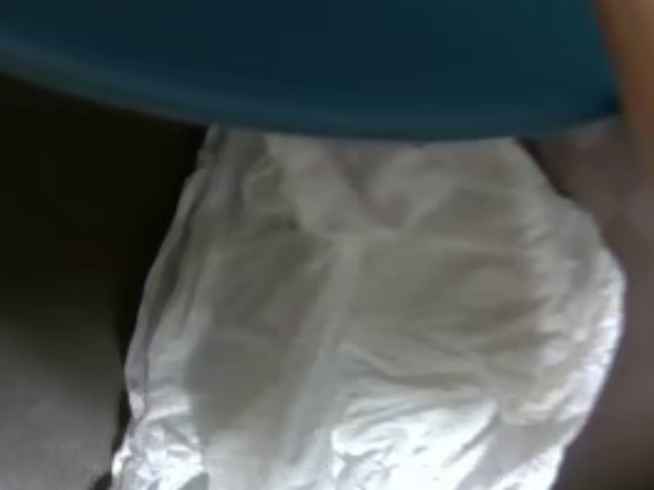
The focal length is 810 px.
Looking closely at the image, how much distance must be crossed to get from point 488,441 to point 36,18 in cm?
8.4

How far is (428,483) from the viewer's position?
0.382ft

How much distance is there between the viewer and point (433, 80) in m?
0.077

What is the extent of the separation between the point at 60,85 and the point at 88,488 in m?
0.073

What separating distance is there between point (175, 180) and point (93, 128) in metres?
0.013

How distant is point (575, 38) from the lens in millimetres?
87

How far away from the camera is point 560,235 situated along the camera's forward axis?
11.0 cm

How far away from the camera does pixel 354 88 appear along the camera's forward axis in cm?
7.3

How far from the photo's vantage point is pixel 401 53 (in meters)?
0.082

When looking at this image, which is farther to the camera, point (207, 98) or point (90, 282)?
point (90, 282)

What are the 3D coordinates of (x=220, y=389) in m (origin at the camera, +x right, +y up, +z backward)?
(-0.014, -0.019, -0.106)

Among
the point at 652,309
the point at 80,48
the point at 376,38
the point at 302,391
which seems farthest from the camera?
the point at 652,309

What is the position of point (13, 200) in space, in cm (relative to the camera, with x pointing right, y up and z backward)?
(-4.2, 0.6, -10.7)

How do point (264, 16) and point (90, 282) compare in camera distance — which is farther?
point (90, 282)

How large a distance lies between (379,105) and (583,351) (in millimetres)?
62

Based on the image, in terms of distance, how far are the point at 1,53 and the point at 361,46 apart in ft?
0.116

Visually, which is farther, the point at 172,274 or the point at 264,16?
the point at 172,274

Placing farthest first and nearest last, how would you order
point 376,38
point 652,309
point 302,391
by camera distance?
point 652,309
point 302,391
point 376,38

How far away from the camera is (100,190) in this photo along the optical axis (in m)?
0.111

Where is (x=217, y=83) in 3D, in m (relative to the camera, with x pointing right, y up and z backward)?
(-0.009, 0.013, -0.066)

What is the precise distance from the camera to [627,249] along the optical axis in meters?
0.143

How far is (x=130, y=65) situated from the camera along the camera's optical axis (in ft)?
0.210
